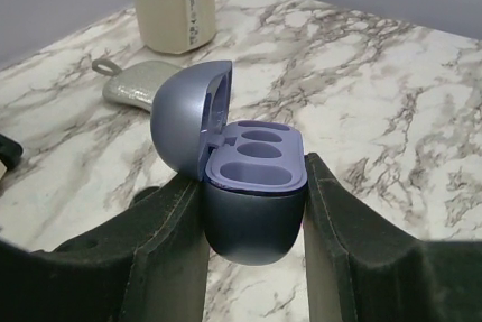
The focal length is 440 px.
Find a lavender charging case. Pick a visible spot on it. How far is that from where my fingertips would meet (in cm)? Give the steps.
Where the fingertips would meet: pixel (257, 165), depth: about 14.9 cm
Lavender charging case: pixel (249, 166), depth: about 11.7 cm
Forward = object depth - fingertip depth = 11.7 - 14.9 = -3.2 cm
Right of the fingertips: about -0.1 cm
Down from the fingertips: about -0.4 cm
Distance = sqrt(forward^2 + right^2 + down^2) = sqrt((-3.2)^2 + (-0.1)^2 + (-0.4)^2) = 3.2 cm
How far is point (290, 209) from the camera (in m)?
0.11
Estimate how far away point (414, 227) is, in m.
0.36
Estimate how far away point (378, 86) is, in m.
0.53
